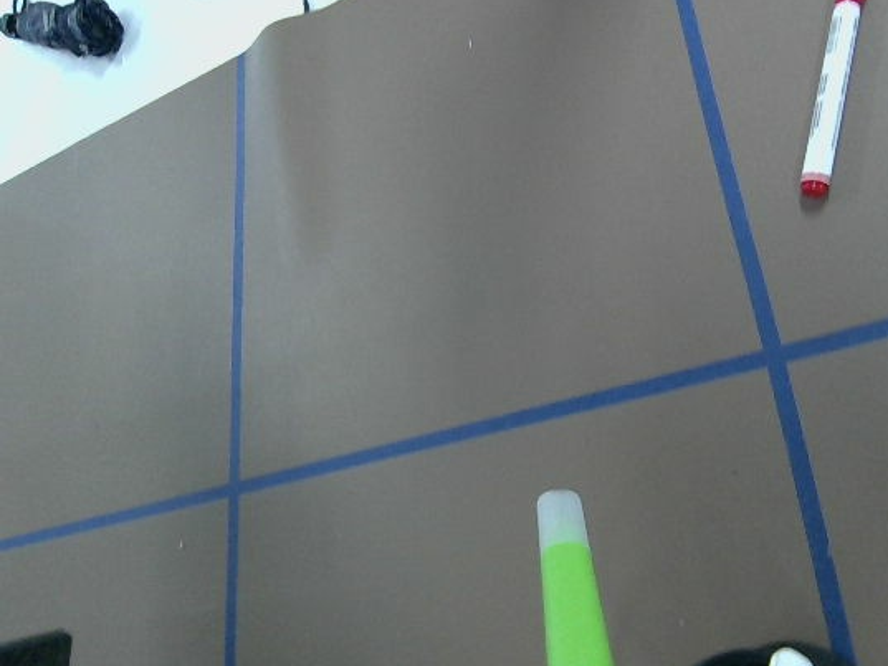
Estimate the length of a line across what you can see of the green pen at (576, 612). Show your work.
Actual size ≈ 1.4 cm
Edges: (545, 619), (600, 608)
Size in the image = √((600 - 545)² + (619 - 608)²) = 56 px
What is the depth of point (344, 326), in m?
0.570
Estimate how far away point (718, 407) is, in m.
0.428
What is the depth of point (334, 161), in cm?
62.1
